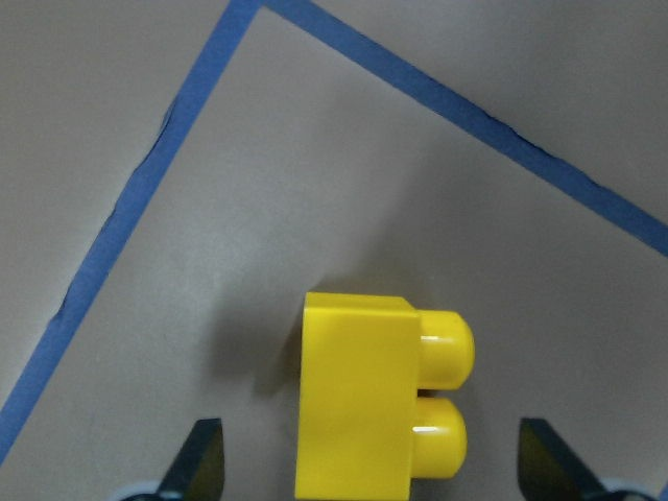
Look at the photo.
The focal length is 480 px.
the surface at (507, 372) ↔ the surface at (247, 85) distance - 14.4 cm
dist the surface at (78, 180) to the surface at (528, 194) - 16.4 cm
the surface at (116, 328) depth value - 17.9 cm
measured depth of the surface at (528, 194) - 18.0 cm
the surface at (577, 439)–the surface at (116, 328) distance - 18.2 cm
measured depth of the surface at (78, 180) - 17.3 cm
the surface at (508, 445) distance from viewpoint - 18.8 cm
